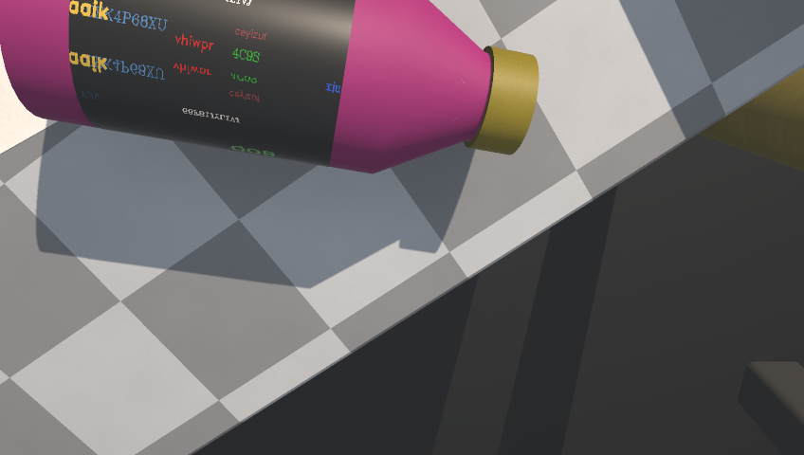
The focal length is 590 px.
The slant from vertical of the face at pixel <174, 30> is 81°.
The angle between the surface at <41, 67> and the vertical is 69°.
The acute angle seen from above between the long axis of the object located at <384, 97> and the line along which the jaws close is 12°.
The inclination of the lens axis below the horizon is 69°.
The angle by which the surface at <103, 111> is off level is 43°.
